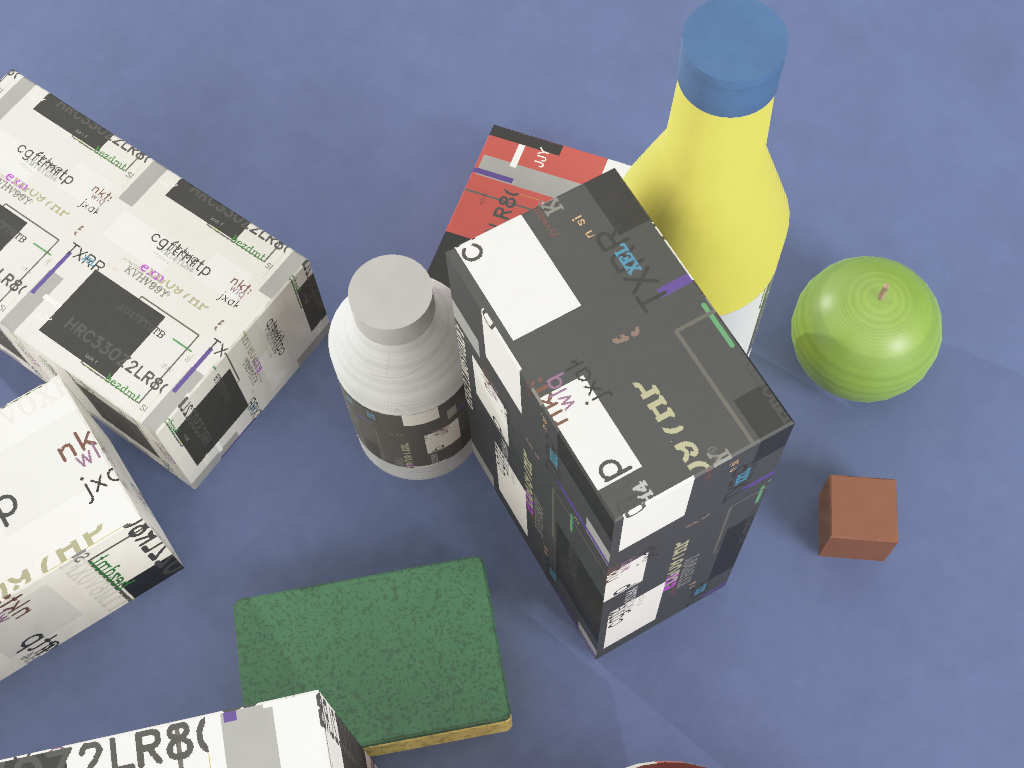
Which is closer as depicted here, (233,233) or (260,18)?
(233,233)

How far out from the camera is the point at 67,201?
56.6cm

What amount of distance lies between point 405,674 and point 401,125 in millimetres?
271

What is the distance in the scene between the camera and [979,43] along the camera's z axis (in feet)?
2.182

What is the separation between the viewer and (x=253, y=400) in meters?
0.581

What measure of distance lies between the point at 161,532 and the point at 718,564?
8.92 inches

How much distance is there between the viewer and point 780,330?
0.605m

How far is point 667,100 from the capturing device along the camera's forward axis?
656 millimetres

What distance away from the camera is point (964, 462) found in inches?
22.74

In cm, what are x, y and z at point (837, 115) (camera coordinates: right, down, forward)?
(15.5, -12.8, 65.0)

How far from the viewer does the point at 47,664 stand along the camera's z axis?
21.74 inches

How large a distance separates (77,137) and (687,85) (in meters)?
0.299

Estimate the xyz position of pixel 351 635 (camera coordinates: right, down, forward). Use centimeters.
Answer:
(-6.2, 9.7, 52.5)

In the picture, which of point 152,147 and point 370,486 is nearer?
point 370,486

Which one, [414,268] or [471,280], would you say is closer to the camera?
[471,280]

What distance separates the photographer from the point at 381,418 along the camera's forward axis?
521 millimetres

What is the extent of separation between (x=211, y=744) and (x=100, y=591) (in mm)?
174
